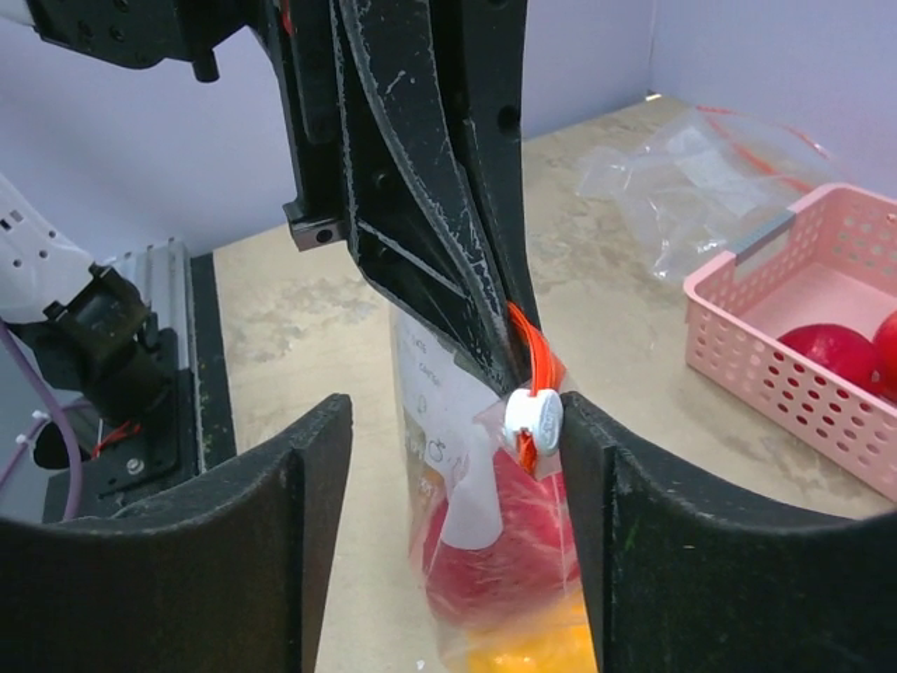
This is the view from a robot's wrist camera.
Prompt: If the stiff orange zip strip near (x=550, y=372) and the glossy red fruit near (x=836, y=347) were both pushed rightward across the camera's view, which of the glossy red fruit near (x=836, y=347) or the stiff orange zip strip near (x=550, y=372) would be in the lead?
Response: the glossy red fruit

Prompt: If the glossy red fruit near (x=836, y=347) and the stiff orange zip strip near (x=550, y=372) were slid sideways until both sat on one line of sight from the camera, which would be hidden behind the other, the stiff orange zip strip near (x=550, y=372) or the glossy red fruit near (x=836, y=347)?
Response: the glossy red fruit

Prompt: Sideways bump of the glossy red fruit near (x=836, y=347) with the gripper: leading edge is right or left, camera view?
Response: right

